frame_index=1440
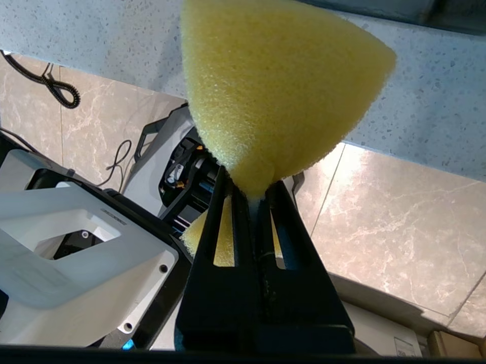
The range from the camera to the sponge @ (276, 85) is 3.5 inches.
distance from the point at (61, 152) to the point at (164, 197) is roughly 28.9 inches
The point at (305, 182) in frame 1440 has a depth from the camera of 48.8 inches.
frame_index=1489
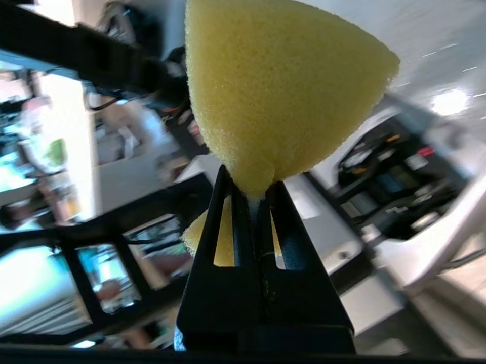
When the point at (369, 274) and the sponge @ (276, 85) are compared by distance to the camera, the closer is the sponge @ (276, 85).
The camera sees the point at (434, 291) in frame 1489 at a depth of 50.0 inches.
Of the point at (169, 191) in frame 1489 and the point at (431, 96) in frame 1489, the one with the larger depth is the point at (431, 96) in frame 1489.
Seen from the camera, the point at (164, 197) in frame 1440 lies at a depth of 44.9 inches.
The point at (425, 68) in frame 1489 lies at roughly 13.1 inches from the camera.
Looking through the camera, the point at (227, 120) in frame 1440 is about 3.7 inches away.
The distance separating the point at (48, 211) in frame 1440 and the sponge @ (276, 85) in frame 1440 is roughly 13.0 inches.
